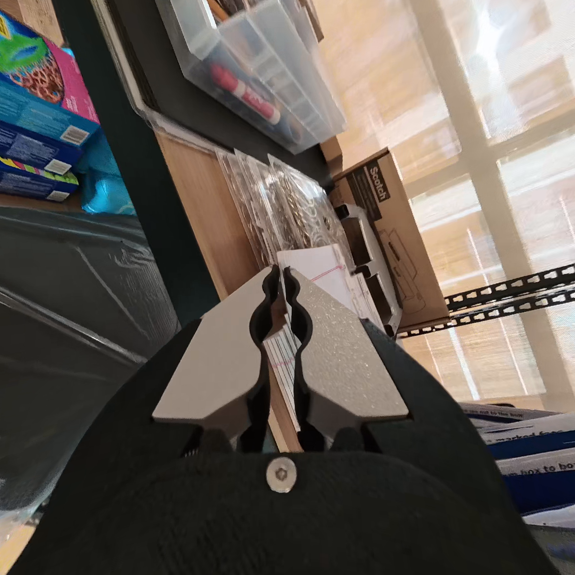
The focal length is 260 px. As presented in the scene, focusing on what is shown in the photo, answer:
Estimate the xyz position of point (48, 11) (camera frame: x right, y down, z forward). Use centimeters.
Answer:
(-56.8, -65.2, 63.4)

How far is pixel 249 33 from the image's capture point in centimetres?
21.8

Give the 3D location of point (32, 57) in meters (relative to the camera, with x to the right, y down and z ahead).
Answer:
(-0.388, -0.349, 0.405)

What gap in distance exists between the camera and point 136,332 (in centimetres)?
62.7

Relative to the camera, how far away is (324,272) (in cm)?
26.8

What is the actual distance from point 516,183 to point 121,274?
97.7 cm

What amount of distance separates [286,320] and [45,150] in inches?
22.60

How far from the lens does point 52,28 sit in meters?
0.631

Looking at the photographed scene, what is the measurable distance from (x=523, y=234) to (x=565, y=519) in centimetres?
65.3

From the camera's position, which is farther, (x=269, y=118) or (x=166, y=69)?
(x=269, y=118)

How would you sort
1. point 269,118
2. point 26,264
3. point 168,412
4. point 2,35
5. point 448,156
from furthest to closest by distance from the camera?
point 448,156, point 26,264, point 2,35, point 269,118, point 168,412

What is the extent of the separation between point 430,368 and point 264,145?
76.5cm

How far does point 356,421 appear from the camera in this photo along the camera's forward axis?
0.207 feet

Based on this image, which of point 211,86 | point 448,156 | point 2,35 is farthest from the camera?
point 448,156

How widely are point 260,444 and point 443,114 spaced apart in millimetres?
841

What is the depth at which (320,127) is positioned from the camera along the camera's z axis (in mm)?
407

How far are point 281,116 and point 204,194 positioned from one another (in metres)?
0.196

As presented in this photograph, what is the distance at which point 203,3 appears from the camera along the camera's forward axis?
0.689 feet

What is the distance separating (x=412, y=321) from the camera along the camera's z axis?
61.4 centimetres

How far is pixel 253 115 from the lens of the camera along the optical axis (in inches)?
12.99

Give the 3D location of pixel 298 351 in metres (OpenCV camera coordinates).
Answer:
(0.003, 0.020, 0.083)

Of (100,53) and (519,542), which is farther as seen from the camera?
(100,53)

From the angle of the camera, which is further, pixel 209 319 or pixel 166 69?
pixel 166 69
